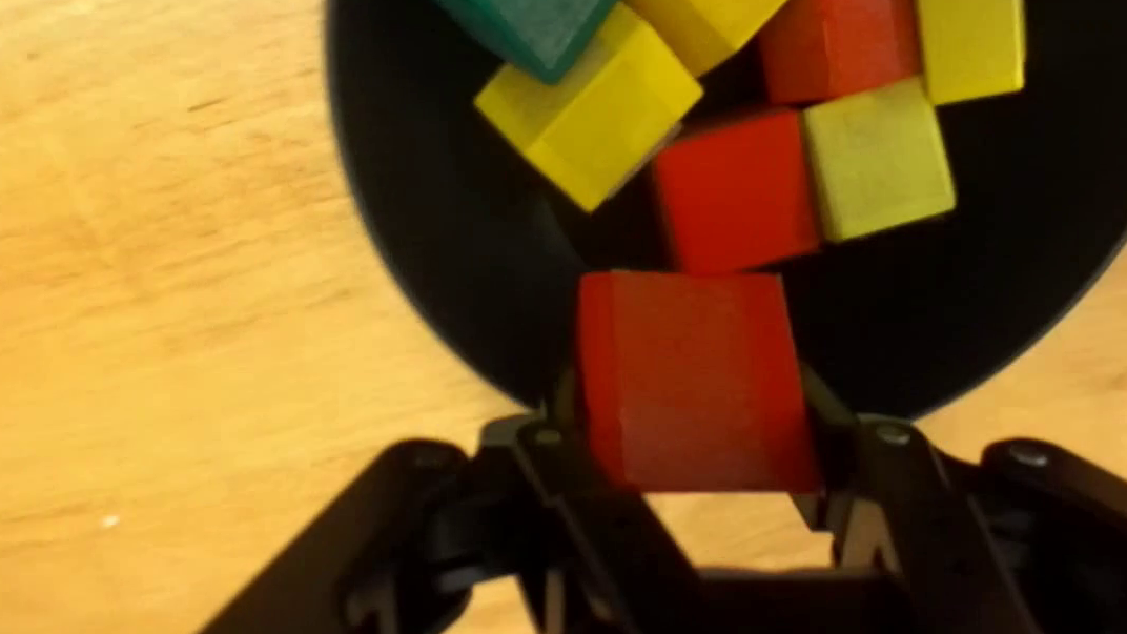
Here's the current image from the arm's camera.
- Toward the yellow-green block at column 874, row 135, how far does the red block at column 688, row 359 need to go in each camera direction: left/right, up/down, forward/back? Measure in cm.
- Right by 5.1 centimeters, up by 5.2 centimeters, forward by 3.7 centimeters.
- With the yellow-green block at column 874, row 135 as the reference, is the bright yellow block at column 589, row 124 to its left or right in the image?
- Left.
- With the gripper camera view in mind, would the red block at column 688, row 359 be wider than 2 centimeters? Return a boolean.
- True
- in the photo, does the bright yellow block at column 589, row 124 have to go down or up to get to the red block at column 688, row 359?
- Down.
